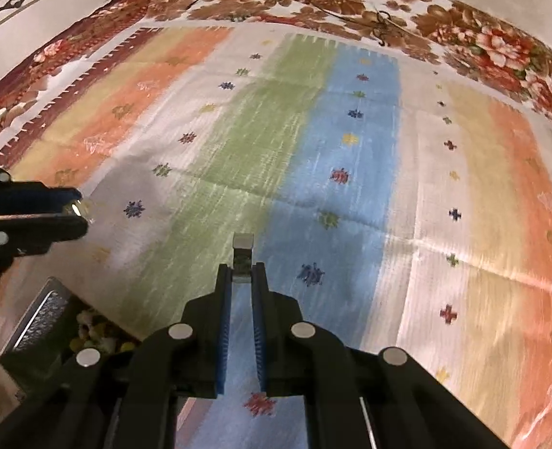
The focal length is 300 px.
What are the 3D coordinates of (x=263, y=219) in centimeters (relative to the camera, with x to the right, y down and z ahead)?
(-1.2, -0.5, 28.5)

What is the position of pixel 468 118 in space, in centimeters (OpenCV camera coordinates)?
(32.1, -16.4, 38.9)

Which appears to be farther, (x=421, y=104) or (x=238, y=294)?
(x=421, y=104)

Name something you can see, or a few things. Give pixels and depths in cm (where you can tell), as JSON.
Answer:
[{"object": "small silver ring", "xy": [243, 249]}, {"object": "striped multicolour cloth", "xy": [339, 141], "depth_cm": 34.1}]

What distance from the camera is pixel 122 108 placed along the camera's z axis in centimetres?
37.9

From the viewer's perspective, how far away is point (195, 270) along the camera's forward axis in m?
0.256

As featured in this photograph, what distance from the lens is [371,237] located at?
0.901ft

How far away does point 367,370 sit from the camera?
0.071 m

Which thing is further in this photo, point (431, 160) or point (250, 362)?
point (431, 160)

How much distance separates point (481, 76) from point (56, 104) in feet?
2.890

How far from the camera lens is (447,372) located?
204mm

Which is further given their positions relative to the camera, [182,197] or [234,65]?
[234,65]

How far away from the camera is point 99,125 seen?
358 mm

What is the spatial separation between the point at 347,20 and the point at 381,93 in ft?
1.077

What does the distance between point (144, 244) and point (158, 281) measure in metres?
0.042

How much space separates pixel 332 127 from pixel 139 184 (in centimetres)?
24.1

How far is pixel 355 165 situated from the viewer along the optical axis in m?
0.322

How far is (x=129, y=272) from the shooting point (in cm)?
25.1
